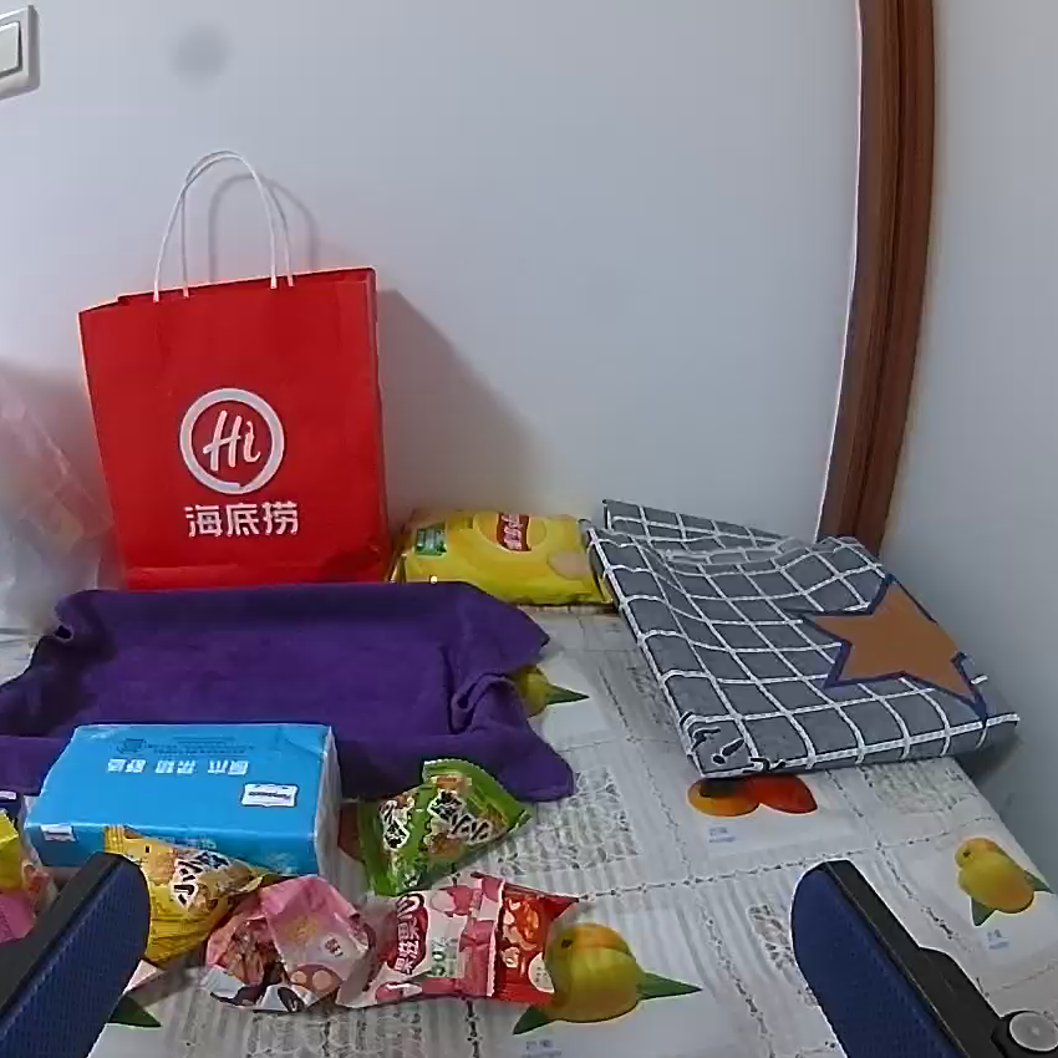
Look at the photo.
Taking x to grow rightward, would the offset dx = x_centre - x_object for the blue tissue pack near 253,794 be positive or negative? positive
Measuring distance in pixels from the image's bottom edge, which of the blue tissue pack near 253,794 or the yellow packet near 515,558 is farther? the yellow packet
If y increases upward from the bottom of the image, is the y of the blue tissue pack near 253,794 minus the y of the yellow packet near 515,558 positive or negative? negative
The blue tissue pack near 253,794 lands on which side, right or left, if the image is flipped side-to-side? right
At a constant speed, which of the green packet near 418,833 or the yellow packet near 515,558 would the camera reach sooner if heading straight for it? the green packet
